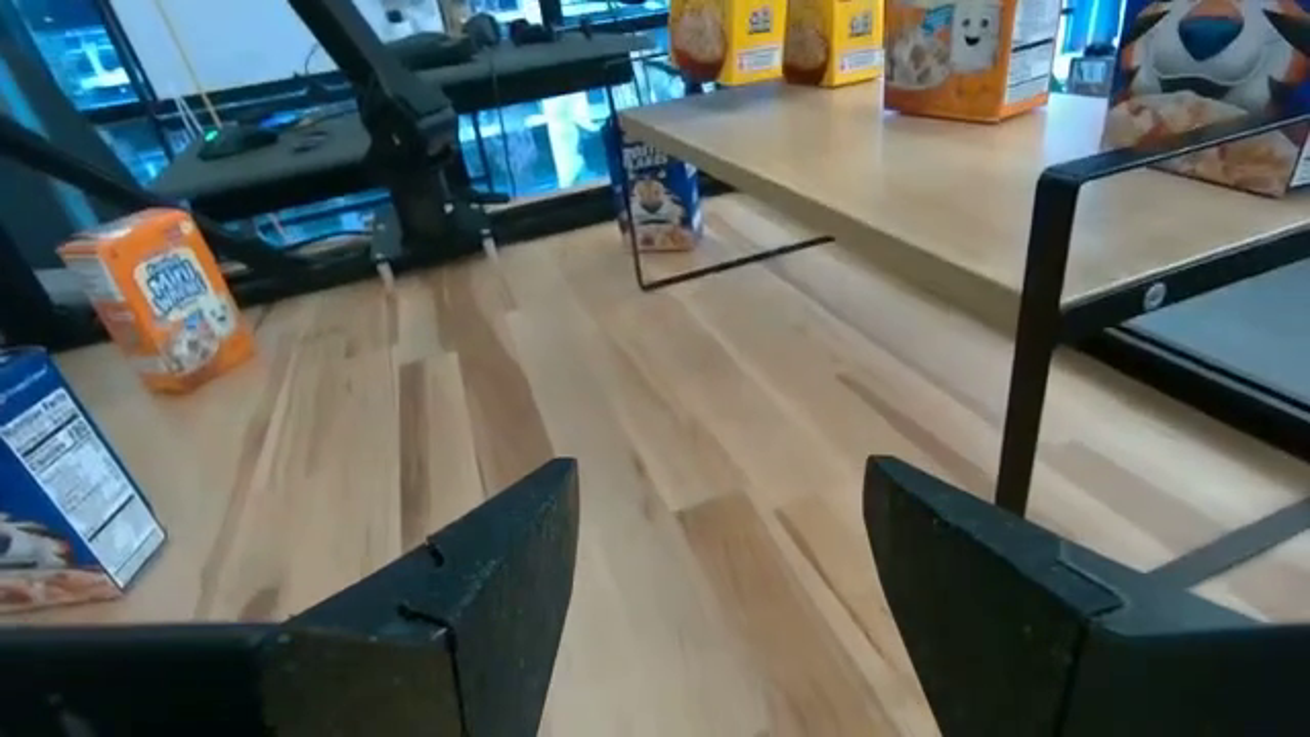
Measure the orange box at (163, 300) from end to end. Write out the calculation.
Physical size ≈ 12.8 cm
Edges: (116, 221), (210, 377)
Size in pixels = √((210 − 116)² + (377 − 221)²) = 182 px
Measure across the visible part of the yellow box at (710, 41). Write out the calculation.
Physical size ≈ 7.3 cm
Edges: (672, 41), (782, 41)
Size in pixels = 782 − 672 = 110 px
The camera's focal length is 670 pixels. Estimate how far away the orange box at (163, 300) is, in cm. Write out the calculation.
Depth = focal length × physical size ÷ size in pixels = 670 × 12.8 ÷ 182 = 47.1 cm
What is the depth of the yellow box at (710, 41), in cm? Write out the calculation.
Depth = focal length × physical size ÷ size in pixels = 670 × 7.3 ÷ 110 = 44.5 cm
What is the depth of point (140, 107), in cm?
260.9
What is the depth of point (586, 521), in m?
0.34
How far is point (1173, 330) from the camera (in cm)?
39.2
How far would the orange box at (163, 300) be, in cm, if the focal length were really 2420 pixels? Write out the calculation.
Depth = focal length × physical size ÷ size in pixels = 2420 × 12.8 ÷ 182 = 170.2 cm
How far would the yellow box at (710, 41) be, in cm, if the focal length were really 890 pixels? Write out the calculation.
Depth = focal length × physical size ÷ size in pixels = 890 × 7.3 ÷ 110 = 59.1 cm
